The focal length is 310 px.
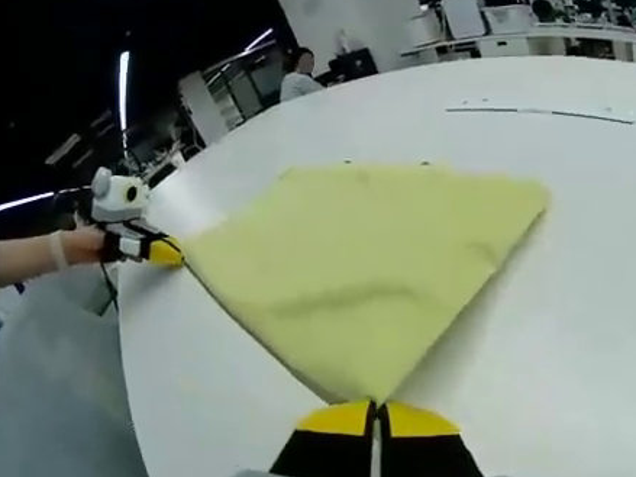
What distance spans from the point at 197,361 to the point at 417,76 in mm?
880

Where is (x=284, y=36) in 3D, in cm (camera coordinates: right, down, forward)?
(-48.4, -232.4, 299.5)

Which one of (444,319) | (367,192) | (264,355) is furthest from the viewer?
(367,192)

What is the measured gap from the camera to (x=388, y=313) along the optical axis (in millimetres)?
153

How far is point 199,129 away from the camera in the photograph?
5.262 m

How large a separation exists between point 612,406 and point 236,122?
601.4cm

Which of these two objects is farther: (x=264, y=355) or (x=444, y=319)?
(x=264, y=355)

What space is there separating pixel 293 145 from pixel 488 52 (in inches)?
75.94

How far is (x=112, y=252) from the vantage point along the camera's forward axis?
0.375 metres

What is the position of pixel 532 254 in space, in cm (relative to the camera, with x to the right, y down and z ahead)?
(13.4, 0.9, 15.9)

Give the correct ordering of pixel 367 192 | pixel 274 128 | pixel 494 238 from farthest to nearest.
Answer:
pixel 274 128
pixel 367 192
pixel 494 238

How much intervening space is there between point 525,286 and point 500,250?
2.7 cm

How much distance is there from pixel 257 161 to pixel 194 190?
9.14 inches

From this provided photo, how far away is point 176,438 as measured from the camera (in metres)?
0.169

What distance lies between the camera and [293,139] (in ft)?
2.228

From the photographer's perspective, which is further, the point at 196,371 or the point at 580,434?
the point at 196,371

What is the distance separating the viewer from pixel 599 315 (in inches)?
4.11

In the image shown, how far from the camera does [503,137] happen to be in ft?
0.957

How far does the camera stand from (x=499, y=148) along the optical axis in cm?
27.7

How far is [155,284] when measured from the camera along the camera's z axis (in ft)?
1.311

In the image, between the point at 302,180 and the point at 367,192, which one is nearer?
the point at 367,192

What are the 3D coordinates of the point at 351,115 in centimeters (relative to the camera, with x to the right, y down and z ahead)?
(6.5, -27.0, 63.2)

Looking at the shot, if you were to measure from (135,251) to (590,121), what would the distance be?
0.609 metres
